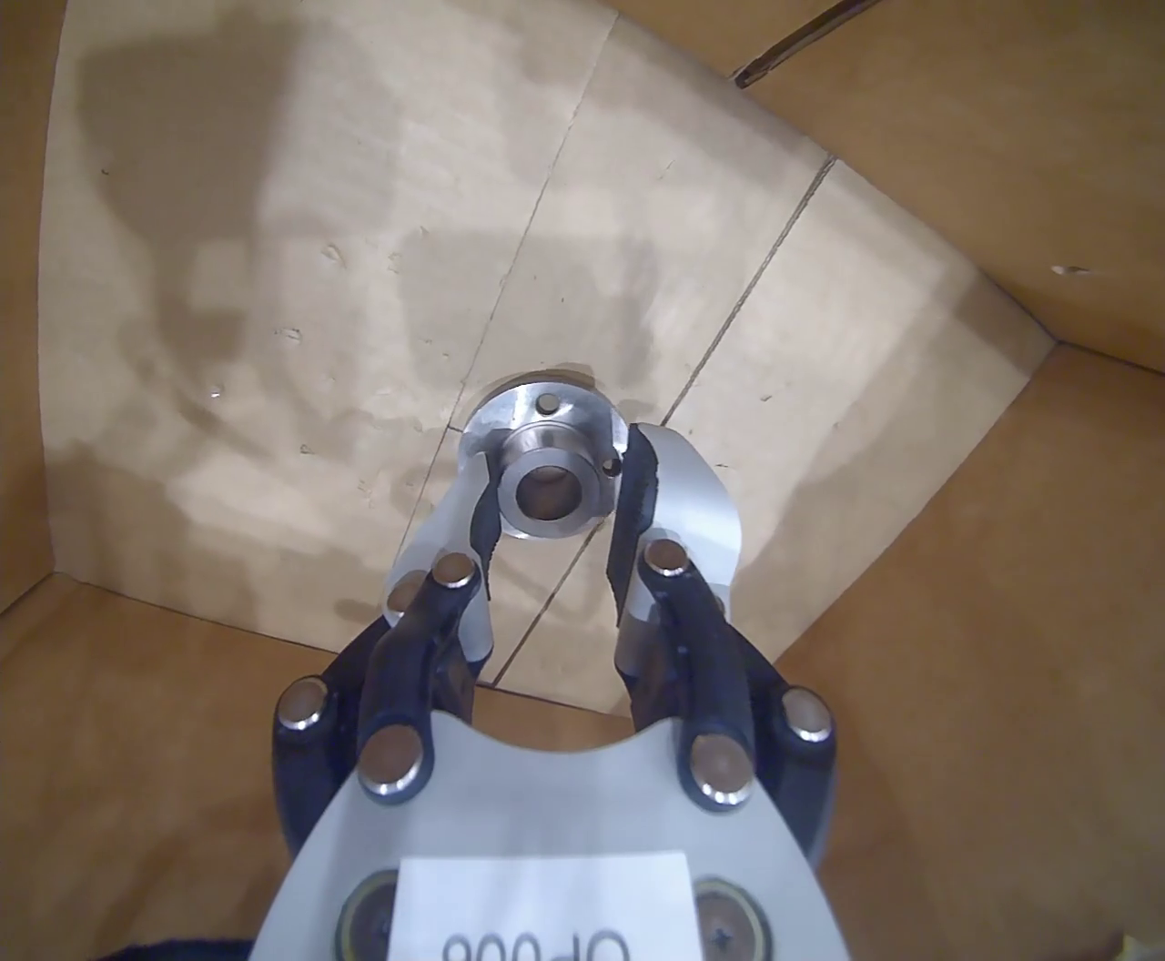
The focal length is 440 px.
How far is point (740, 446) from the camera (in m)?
0.144
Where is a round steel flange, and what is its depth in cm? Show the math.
Pixel: (552, 439)
Endpoints: (504, 387), (595, 522)
Apparent size = sqrt((595 - 504)^2 + (522 - 387)^2) = 163 px
Actual size ≈ 4.7 cm
Depth = focal length * actual size / apparent size = 440 * 4.7 / 163 = 12.7 cm
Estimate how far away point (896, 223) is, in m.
0.115
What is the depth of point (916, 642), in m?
0.147
